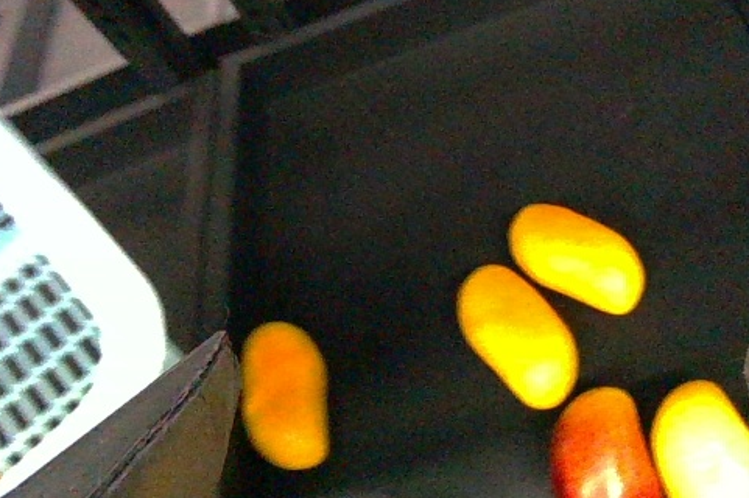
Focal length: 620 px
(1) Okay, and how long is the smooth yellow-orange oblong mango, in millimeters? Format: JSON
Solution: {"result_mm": 114}
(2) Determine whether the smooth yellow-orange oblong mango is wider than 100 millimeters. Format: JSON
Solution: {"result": false}
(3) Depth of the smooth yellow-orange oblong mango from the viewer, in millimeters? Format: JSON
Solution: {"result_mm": 448}
